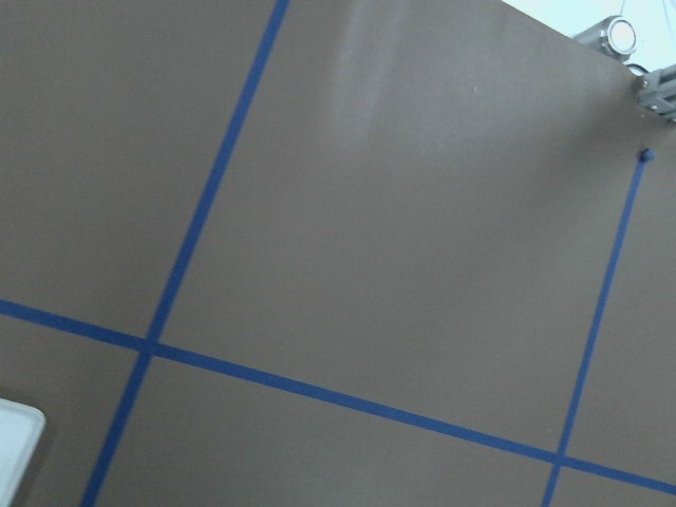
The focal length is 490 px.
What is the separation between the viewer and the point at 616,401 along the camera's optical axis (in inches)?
19.82

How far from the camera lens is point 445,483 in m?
0.447

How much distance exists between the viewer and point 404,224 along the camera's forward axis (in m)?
0.438

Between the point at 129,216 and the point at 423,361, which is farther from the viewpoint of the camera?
the point at 423,361

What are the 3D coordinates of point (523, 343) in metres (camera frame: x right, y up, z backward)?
(0.177, -0.084, -0.472)

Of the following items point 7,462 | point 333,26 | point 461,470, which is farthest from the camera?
point 461,470

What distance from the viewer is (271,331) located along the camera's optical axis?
15.84 inches

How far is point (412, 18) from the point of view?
0.443 metres

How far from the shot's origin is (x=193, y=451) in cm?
38.4

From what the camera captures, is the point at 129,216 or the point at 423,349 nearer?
the point at 129,216

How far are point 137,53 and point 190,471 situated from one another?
326 millimetres

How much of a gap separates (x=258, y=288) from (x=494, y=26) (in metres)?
0.332

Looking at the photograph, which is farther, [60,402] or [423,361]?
[423,361]

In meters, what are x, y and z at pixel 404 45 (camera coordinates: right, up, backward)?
(0.059, 0.189, -0.440)

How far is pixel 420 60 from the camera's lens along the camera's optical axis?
0.444 metres

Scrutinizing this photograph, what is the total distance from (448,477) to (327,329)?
180 millimetres

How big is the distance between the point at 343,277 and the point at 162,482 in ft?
0.702

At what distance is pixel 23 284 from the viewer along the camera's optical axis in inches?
13.82

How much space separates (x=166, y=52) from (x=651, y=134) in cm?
48.6

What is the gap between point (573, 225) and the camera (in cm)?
49.0

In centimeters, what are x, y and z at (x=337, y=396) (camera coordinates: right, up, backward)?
(-0.1, -11.9, -41.8)

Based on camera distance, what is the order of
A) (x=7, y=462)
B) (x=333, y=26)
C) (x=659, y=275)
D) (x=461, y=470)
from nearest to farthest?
1. (x=7, y=462)
2. (x=333, y=26)
3. (x=461, y=470)
4. (x=659, y=275)

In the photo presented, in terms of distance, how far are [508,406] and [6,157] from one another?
0.466 meters
